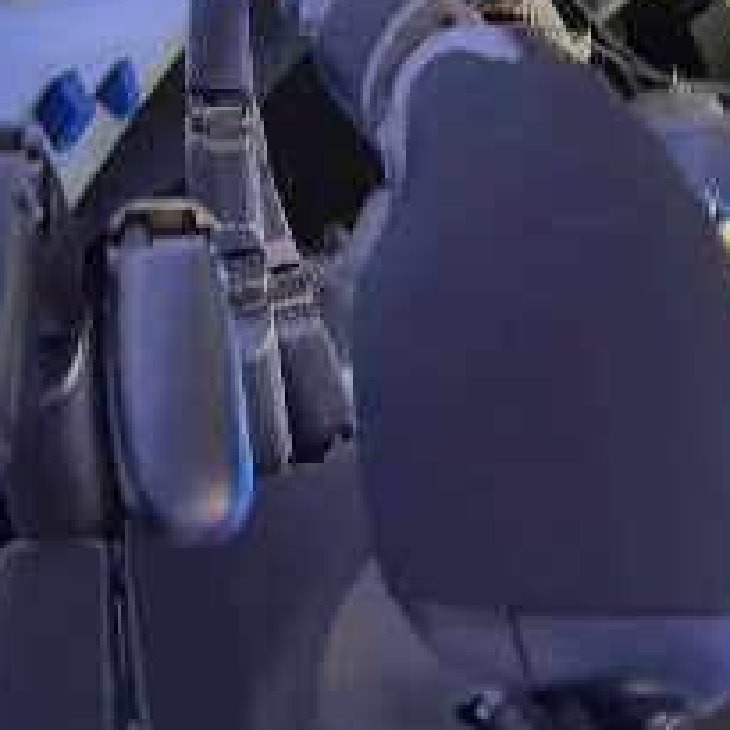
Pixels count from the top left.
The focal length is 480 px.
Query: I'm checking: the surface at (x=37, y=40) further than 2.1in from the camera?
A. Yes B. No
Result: A. Yes
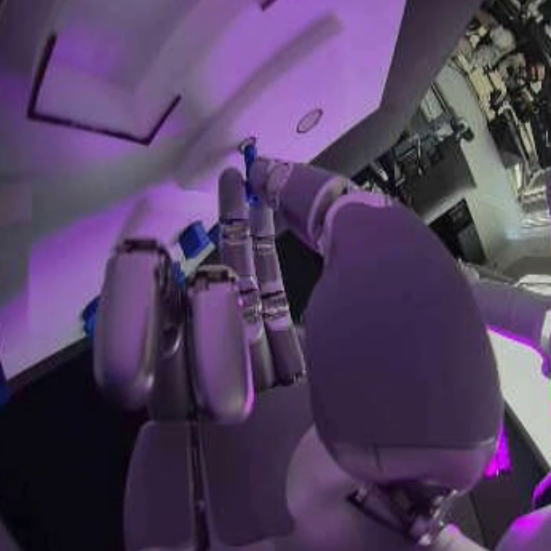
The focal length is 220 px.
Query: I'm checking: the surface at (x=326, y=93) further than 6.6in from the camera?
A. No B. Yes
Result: A. No
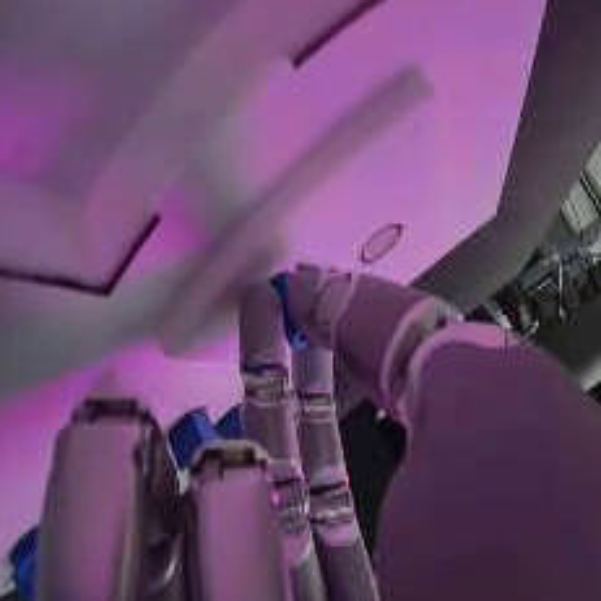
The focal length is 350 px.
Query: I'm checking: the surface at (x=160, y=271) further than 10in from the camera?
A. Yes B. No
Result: B. No
